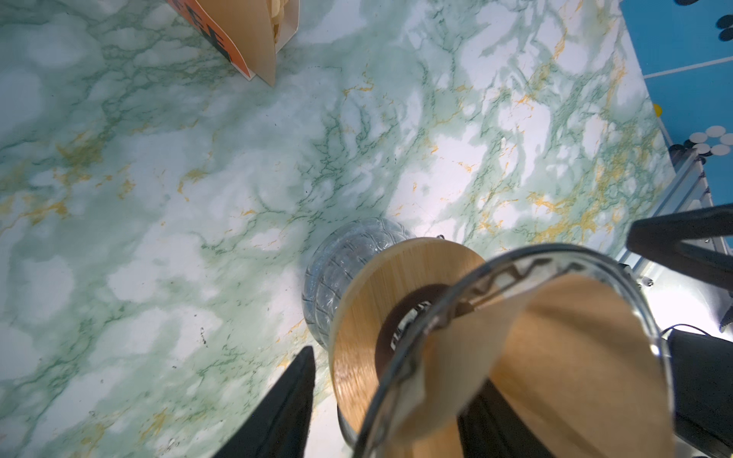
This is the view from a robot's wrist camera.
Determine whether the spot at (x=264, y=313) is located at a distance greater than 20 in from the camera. No.
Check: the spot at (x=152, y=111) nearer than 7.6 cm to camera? No.
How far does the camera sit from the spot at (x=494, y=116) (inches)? Approximately 10 in.
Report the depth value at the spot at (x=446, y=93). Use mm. Approximately 243 mm.
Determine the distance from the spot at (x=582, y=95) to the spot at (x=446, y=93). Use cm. Approximately 19 cm.
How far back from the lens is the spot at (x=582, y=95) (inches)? Approximately 12 in.
